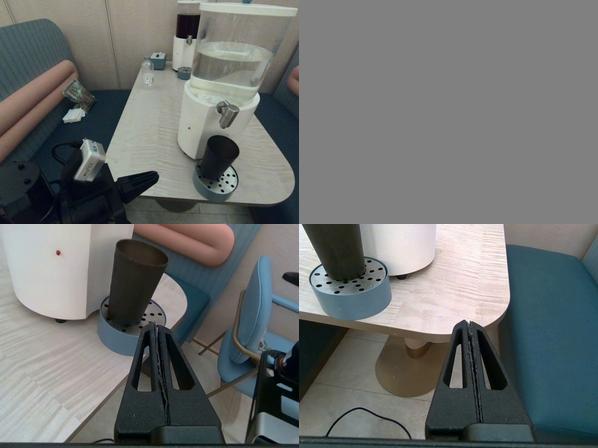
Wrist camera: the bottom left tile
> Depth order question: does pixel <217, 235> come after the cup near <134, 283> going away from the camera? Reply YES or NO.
YES
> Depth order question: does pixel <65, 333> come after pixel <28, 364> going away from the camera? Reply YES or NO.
YES
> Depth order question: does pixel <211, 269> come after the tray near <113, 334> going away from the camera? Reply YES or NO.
YES
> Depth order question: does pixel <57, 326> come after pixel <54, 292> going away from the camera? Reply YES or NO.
YES
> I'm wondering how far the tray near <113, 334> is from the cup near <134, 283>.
approximately 9.7 cm
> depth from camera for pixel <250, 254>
approximately 114.3 cm
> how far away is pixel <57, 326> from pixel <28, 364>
approximately 9.7 cm
